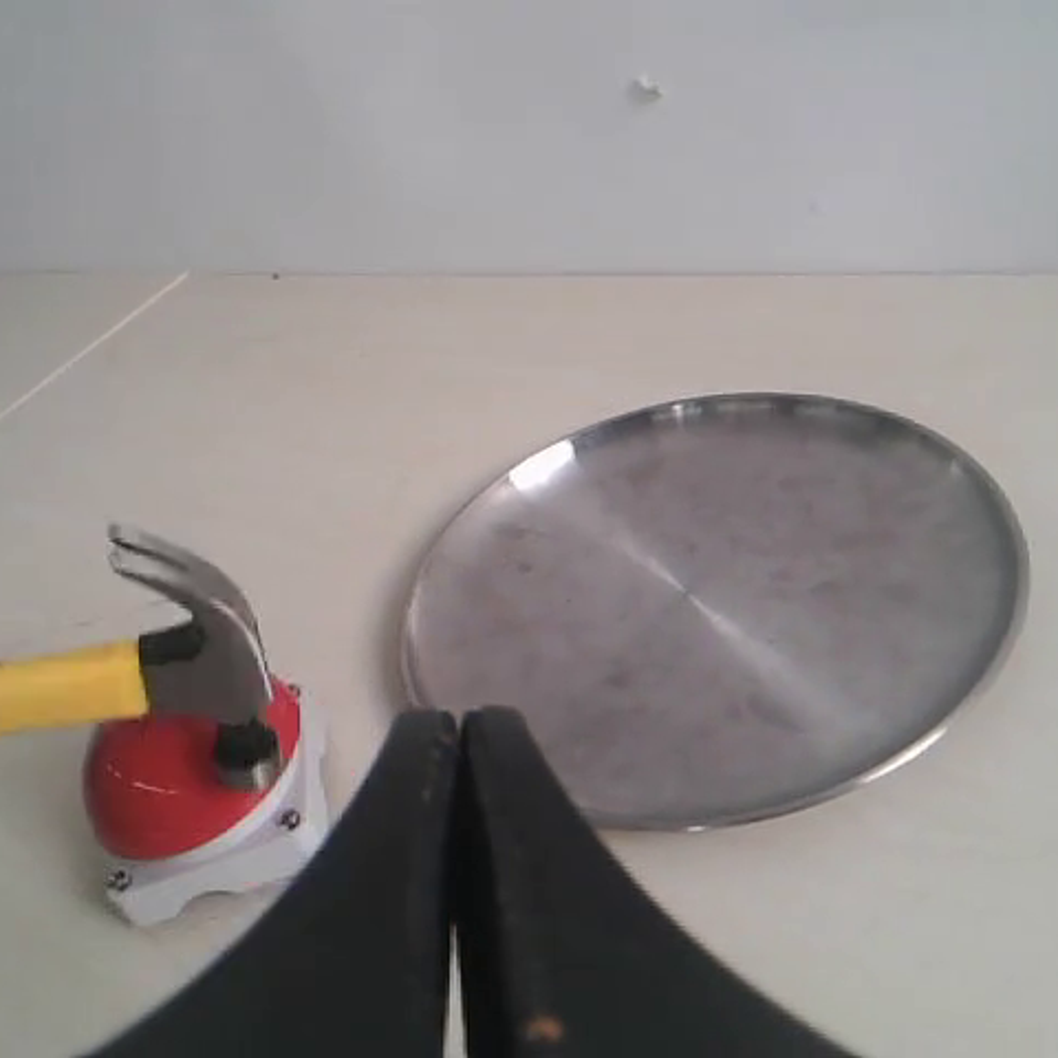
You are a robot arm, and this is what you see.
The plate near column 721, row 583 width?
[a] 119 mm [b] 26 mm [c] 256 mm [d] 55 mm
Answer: c
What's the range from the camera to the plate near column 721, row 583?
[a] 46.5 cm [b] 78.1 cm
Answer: a
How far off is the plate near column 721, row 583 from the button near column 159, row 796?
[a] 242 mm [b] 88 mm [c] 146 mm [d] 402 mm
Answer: a
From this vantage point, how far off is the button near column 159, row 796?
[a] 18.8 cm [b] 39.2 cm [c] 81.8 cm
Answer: b
